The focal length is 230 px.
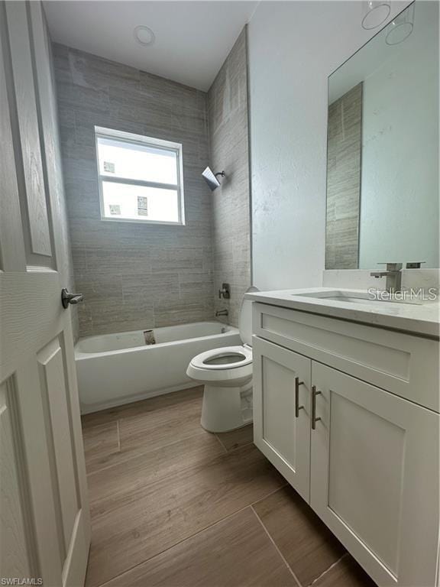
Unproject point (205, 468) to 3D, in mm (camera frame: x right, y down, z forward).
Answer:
(-75, 884, 1172)

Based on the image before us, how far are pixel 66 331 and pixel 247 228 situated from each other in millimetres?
1630

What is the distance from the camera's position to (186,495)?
3.38 feet

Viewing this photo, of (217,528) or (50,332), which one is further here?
(217,528)

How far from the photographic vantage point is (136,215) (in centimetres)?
246

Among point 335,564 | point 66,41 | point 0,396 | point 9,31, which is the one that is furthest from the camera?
point 66,41

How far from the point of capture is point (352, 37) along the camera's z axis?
3.64 feet

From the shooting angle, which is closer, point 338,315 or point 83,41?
point 338,315

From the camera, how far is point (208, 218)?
268cm

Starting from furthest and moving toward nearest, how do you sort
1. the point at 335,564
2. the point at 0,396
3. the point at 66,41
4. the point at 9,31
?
the point at 66,41 → the point at 335,564 → the point at 9,31 → the point at 0,396

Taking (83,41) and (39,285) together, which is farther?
(83,41)

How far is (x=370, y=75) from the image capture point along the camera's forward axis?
3.48ft

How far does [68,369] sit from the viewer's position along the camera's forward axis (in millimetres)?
752

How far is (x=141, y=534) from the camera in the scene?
2.91 feet

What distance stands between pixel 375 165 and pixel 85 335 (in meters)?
2.53

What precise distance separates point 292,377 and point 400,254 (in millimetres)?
717

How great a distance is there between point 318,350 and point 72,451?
0.84 meters

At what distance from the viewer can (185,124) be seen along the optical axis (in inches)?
97.0

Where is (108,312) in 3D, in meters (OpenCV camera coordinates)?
(-1.12, 0.19, 2.31)

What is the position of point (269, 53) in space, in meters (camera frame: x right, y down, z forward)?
(0.35, -1.68, 1.62)

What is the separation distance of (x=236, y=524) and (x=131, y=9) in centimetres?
315

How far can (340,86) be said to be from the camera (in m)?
1.18

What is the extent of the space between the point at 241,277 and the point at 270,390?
4.30 ft
